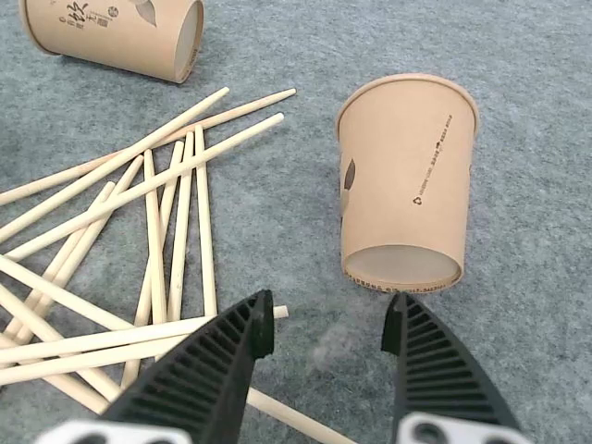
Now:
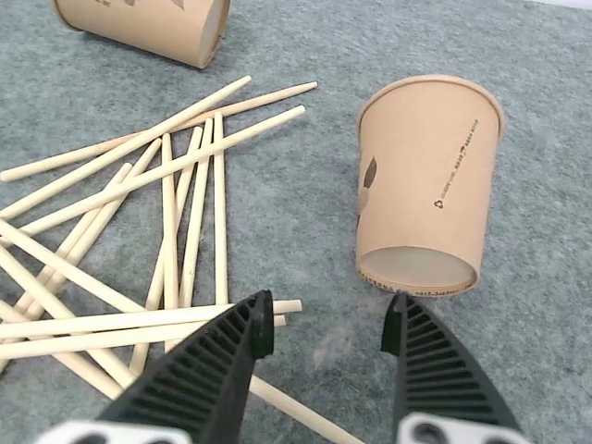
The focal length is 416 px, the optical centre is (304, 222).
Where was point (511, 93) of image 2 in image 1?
[489, 86]
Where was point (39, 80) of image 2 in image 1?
[19, 106]
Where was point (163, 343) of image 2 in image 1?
[154, 358]
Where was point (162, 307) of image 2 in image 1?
[151, 322]
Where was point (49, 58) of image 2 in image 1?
[28, 84]
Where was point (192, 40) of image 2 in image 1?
[168, 55]
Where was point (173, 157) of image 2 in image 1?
[155, 173]
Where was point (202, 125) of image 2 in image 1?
[183, 139]
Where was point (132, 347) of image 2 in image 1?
[123, 364]
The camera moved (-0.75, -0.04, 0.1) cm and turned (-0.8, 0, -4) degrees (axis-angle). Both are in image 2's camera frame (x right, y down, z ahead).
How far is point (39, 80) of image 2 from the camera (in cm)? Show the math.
Match in image 1: (19, 106)
Lens distortion: small
Corrected for the turn = (19, 106) rotated by (0.8, 0, 4) degrees = (27, 80)
Disparity in x = 27 - 39 = -12 px
Pixels from centre = 27 - 304 = -277 px
Depth = (focal length * move right - pixels from centre * move ahead) / disparity = (416 * (-0.75) - (-277) * 0.1) / (-12) = (-312 - (-27.7)) / (-12) = -284.3 / (-12) = 23.7 cm
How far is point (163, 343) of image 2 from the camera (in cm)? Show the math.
Match in image 1: (154, 358)
Lens distortion: small
Corrected for the turn = (154, 358) rotated by (0.8, 0, 4) degrees = (146, 341)
Disparity in x = 146 - 163 = -17 px
Pixels from centre = 146 - 304 = -158 px
Depth = (focal length * move right - pixels from centre * move ahead) / disparity = (416 * (-0.75) - (-158) * 0.1) / (-17) = (-312 - (-15.8)) / (-17) = -296.2 / (-17) = 17.4 cm
